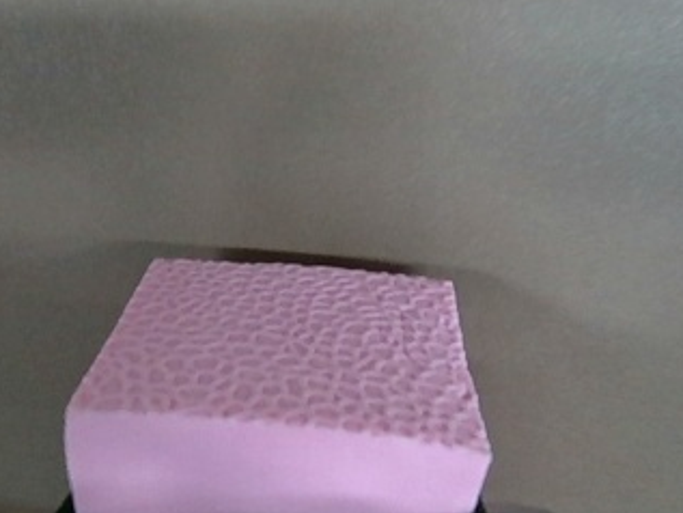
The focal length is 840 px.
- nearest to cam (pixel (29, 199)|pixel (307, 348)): pixel (307, 348)
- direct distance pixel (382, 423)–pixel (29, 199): 11 cm
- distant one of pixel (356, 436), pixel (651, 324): pixel (651, 324)
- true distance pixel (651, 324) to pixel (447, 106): 7 cm
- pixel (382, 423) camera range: 13 cm
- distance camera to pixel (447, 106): 18 cm
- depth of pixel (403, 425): 13 cm
